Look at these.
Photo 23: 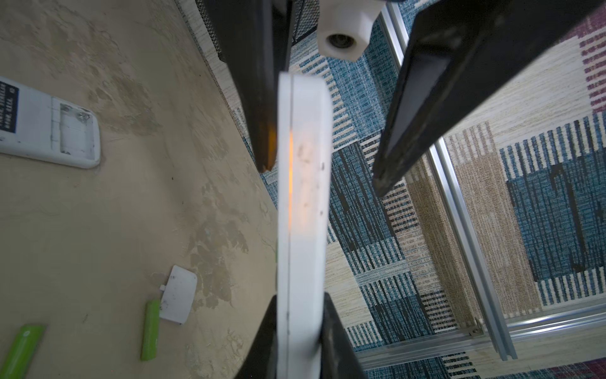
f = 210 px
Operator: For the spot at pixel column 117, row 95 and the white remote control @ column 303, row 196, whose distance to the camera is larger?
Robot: The spot at pixel column 117, row 95.
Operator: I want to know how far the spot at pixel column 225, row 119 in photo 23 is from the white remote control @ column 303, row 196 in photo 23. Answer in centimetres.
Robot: 46.5 cm.
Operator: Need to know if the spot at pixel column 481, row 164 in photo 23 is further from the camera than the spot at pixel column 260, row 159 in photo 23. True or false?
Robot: True.
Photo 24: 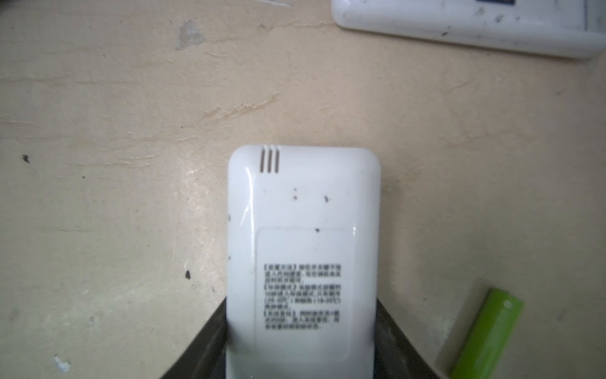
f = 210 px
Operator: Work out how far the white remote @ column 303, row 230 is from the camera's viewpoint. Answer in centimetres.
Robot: 7.0 cm.
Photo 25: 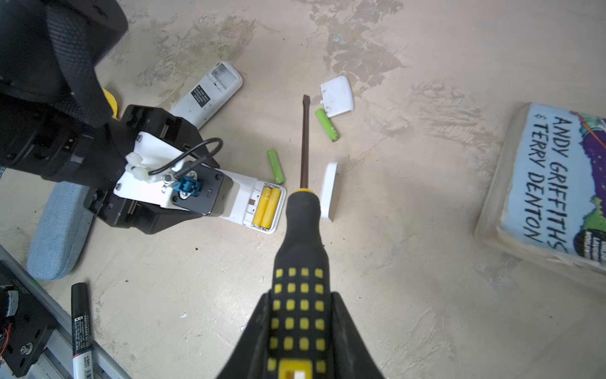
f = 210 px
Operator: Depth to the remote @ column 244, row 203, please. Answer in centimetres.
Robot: 25.5 cm.
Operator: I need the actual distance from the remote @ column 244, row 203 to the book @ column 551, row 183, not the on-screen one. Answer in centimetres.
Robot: 27.8 cm.
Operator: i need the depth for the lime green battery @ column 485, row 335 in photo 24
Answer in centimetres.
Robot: 8.8 cm.
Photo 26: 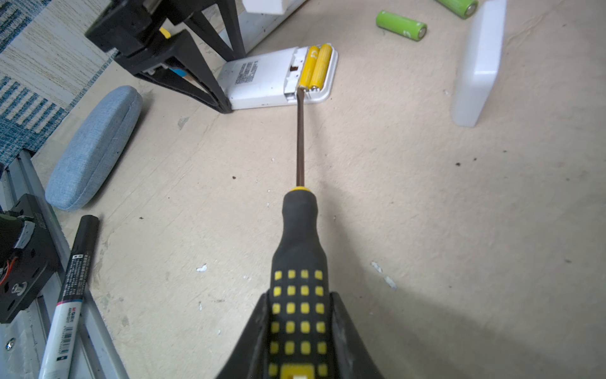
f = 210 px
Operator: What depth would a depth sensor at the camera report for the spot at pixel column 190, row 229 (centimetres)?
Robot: 18.1 cm.
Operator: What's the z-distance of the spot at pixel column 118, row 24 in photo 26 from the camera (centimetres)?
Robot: 13.1 cm.
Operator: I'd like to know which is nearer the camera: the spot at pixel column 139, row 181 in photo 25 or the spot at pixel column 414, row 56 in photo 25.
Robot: The spot at pixel column 139, row 181 in photo 25.
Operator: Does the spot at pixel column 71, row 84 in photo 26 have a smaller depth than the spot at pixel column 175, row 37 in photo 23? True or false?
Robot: False.
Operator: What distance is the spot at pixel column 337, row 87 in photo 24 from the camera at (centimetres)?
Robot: 11.3 cm.
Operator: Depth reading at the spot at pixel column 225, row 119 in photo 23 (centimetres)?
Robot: 47.0 cm.
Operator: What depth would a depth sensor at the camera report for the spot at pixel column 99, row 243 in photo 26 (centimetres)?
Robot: 22.1 cm.
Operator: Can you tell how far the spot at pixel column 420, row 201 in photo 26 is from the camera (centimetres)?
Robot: 12.1 cm.
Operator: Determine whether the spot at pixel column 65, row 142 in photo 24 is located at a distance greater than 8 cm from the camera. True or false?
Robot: True.
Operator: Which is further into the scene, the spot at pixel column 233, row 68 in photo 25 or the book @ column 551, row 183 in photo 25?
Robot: The spot at pixel column 233, row 68 in photo 25.
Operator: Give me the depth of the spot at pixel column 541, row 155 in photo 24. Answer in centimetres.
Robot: 10.4 cm.
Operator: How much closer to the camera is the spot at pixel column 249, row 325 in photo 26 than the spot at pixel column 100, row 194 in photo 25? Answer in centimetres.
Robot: 12.9 cm.
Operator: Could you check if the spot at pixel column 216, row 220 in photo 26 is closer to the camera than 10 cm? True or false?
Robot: False.
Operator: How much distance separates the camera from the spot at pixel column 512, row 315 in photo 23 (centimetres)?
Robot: 54.8 cm.
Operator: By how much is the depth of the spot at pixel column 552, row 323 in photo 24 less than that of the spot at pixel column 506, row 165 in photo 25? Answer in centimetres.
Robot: 9.3 cm.
